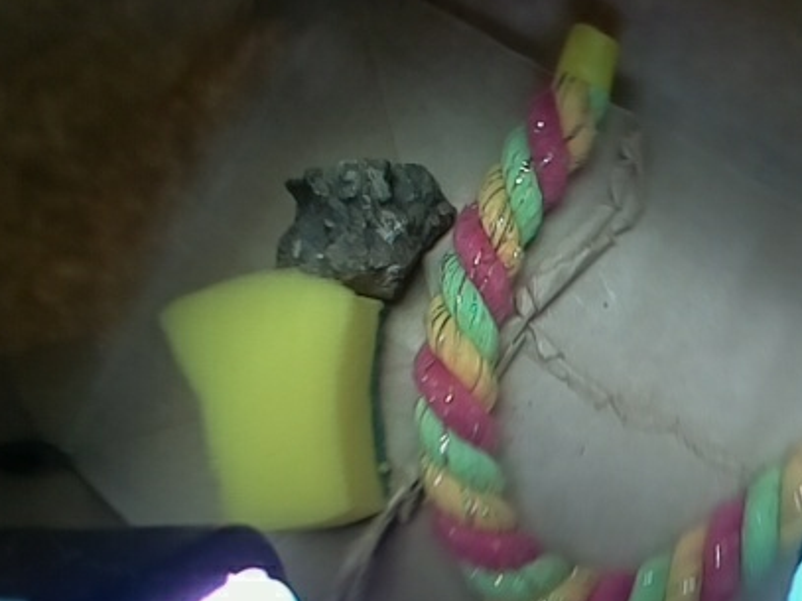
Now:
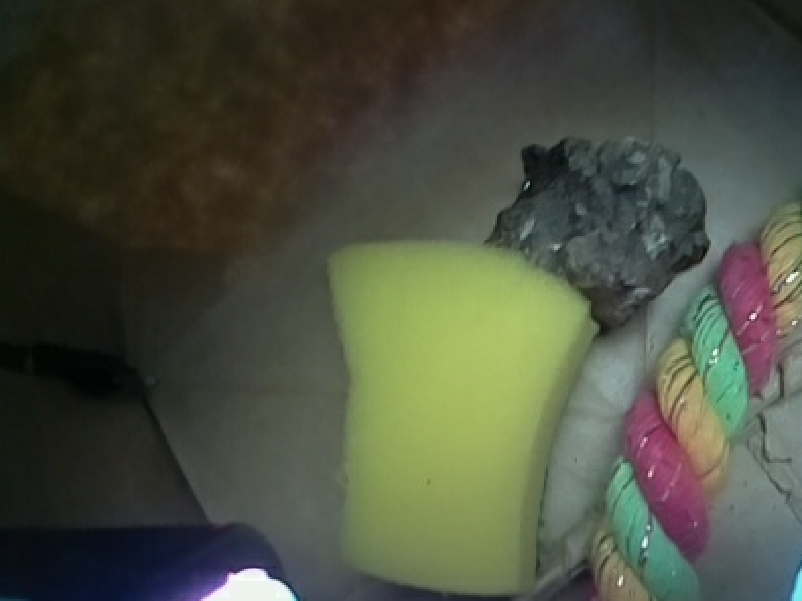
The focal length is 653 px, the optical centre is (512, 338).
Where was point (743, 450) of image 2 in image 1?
[525, 358]
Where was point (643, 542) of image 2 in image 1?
[441, 449]
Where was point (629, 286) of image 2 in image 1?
[381, 268]
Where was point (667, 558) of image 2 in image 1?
[462, 454]
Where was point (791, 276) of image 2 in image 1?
[498, 223]
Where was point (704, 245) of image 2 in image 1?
[450, 211]
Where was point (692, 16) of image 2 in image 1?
[396, 29]
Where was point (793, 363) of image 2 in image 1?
[537, 282]
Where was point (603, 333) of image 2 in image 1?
[393, 303]
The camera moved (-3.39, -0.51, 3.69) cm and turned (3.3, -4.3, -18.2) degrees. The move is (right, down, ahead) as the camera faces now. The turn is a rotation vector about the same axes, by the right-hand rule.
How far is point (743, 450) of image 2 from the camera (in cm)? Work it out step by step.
In image 1: (525, 358)
Lens distortion: small
Corrected for the turn = (525, 358) rotated by (-3.3, 4.3, 18.2) degrees = (561, 406)
Shift in x = 561 - 743 = -182 px
Pixels from centre = 561 - 512 = 49 px
Depth = (focal length · move right - pixels from centre · move ahead) / shift = (653 · (-3.39) - 49 · 3.69) / (-182) = (-2213.67 - 180.81) / (-182) = -2394.48 / (-182) = 13.2 cm
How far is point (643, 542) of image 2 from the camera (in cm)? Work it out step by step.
In image 1: (441, 449)
Lens distortion: small
Corrected for the turn = (441, 449) rotated by (-3.3, 4.3, 18.2) degrees = (452, 466)
Shift in x = 452 - 643 = -191 px
Pixels from centre = 452 - 512 = -60 px
Depth = (focal length · move right - pixels from centre · move ahead) / shift = (653 · (-3.39) - (-60) · 3.69) / (-191) = (-2213.67 - (-221.4)) / (-191) = -1992.27 / (-191) = 10.4 cm
